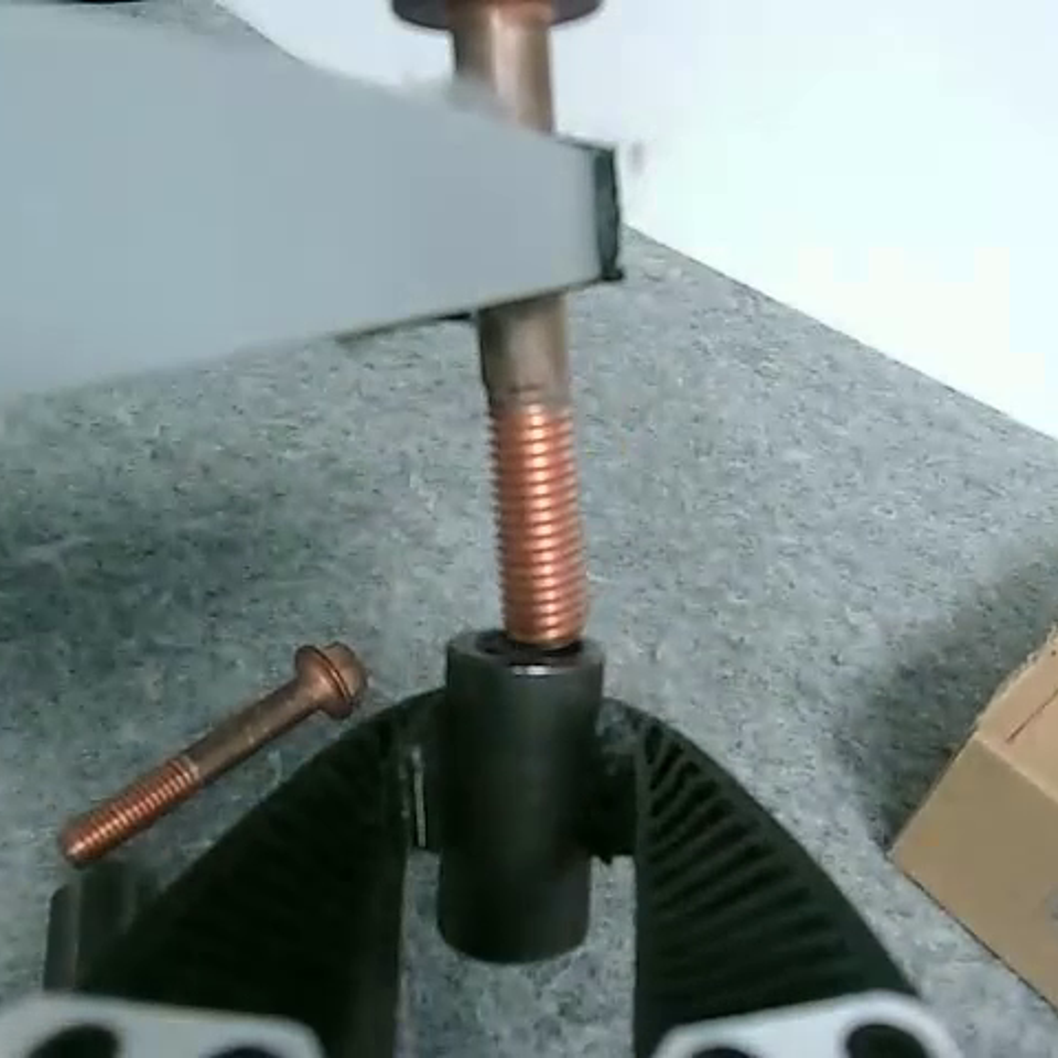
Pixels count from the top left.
**Question:** What size is the black cylindrical sleeve seen at (512, 772) along its longest edge?
**Answer:** 1.4 inches

**Question:** Judging by the image, how wide do you think the black cylindrical sleeve seen at (512, 772) is?
**Answer:** 0.7 inches

